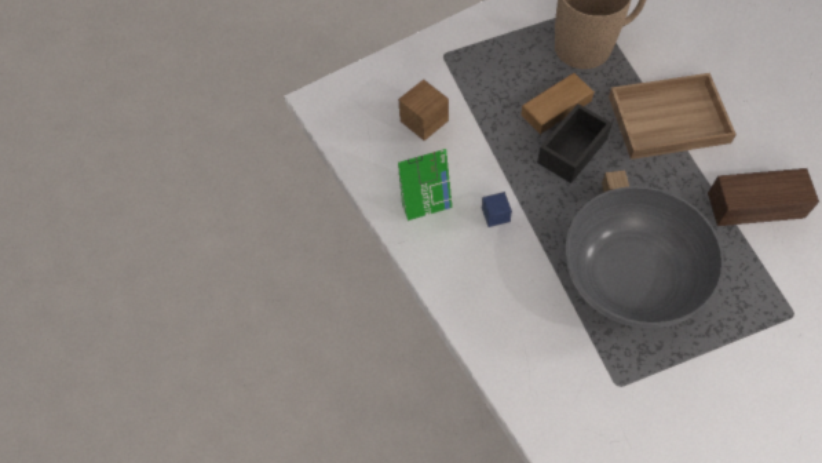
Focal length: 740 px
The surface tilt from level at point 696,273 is 47°.
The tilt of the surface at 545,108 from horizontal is 0°.
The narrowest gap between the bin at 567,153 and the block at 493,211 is 8cm.
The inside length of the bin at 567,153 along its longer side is 8cm.
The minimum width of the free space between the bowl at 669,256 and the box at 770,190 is 5cm.
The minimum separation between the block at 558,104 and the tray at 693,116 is 3cm.
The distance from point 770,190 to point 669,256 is 15cm.
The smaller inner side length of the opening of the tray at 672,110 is 10cm.
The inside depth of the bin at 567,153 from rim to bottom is 3cm.
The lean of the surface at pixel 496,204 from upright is 90°.
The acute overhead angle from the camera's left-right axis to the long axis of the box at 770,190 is 5°.
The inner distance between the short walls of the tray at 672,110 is 13cm.
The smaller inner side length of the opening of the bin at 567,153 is 4cm.
